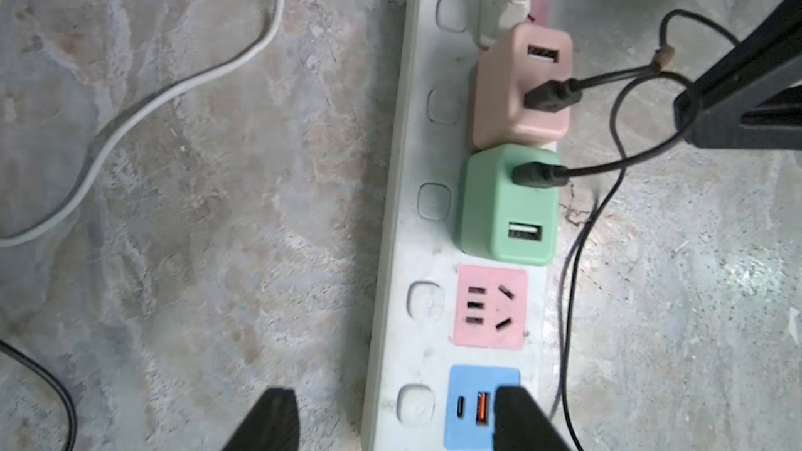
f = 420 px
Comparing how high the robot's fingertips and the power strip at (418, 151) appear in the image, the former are lower.
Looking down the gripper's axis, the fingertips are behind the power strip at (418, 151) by 11 cm.
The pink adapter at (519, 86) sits 15 cm from the camera.
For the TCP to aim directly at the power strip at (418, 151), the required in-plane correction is 1 cm right and 1 cm up.
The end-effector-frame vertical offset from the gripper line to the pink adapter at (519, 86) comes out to 4 cm up.
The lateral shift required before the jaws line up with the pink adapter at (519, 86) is 4 cm right.
